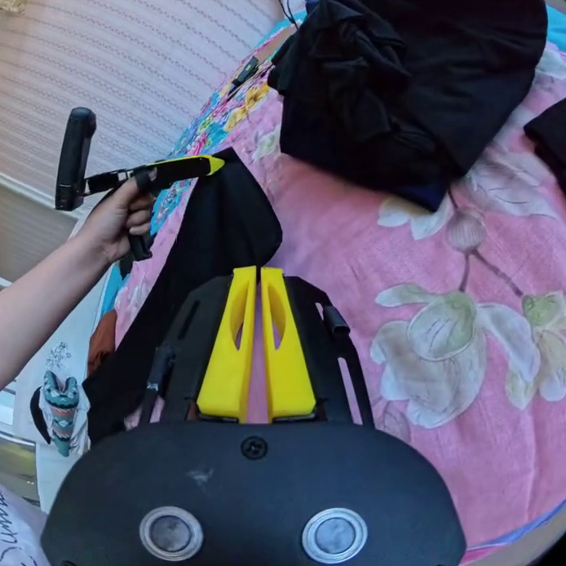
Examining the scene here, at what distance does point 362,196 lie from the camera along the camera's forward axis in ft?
0.641

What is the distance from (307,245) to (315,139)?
0.391ft

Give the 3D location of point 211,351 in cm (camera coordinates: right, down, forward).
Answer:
(-2.4, 2.3, 7.4)

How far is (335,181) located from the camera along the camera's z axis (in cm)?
22.2

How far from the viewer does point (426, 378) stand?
0.396 ft

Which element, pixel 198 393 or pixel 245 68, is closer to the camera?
pixel 198 393

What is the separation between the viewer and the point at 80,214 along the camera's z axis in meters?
1.481

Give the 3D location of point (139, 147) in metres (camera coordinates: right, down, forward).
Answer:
(-1.047, -1.010, 1.306)

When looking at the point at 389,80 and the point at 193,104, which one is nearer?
the point at 389,80

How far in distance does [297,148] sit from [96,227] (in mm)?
259

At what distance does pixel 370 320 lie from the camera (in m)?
0.160

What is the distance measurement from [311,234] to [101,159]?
1.961 metres

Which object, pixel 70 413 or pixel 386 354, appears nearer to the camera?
pixel 386 354

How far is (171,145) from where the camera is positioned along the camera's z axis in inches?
54.74

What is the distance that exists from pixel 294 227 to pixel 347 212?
6.3cm

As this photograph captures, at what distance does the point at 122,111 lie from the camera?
104.4 centimetres

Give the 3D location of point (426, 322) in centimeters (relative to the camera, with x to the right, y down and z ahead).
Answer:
(9.3, 2.6, 13.3)

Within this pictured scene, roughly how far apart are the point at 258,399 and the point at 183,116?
1770 millimetres

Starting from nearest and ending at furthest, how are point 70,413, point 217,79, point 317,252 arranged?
point 317,252 < point 70,413 < point 217,79

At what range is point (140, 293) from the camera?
604 mm

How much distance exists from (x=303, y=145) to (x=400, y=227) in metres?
0.158

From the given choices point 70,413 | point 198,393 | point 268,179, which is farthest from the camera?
point 70,413

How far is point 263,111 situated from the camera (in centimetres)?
43.0
